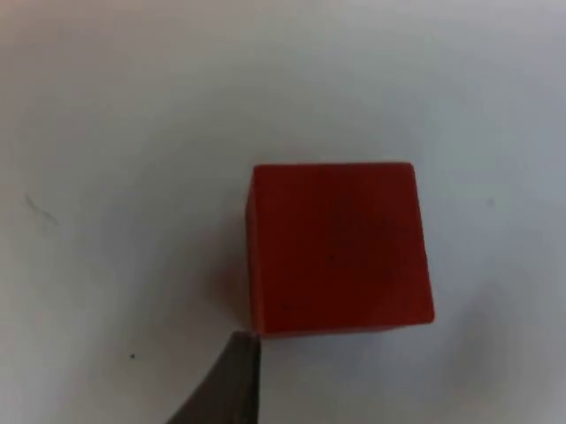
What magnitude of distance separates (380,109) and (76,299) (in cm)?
13.8

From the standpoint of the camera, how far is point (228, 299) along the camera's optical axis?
19.4cm

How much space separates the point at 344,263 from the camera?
147mm

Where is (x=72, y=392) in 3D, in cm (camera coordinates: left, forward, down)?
(6.9, 18.0, 5.5)

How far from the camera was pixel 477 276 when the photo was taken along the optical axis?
207mm

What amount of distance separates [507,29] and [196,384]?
0.199 m

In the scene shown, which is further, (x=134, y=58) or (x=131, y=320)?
(x=134, y=58)

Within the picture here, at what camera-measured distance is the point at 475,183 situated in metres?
0.218

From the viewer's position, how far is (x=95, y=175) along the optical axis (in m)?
0.200

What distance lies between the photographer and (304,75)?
0.730ft

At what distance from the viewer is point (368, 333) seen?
194mm

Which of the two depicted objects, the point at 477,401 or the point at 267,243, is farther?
the point at 477,401

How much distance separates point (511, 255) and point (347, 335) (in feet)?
0.241

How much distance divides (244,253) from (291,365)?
1.72 inches

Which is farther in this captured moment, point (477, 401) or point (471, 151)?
point (471, 151)

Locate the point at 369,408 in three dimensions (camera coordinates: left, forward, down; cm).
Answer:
(-3.0, 18.9, 6.3)

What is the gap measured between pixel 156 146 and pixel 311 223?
8.5cm

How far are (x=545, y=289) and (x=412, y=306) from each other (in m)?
0.091

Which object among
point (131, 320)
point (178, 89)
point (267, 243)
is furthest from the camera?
point (178, 89)

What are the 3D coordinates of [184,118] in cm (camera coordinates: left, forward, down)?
(3.8, 21.1, -4.3)

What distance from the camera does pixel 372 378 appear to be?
0.192m

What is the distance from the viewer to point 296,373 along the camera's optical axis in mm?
190

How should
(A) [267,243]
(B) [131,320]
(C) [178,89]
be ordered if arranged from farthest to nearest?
(C) [178,89] > (B) [131,320] > (A) [267,243]
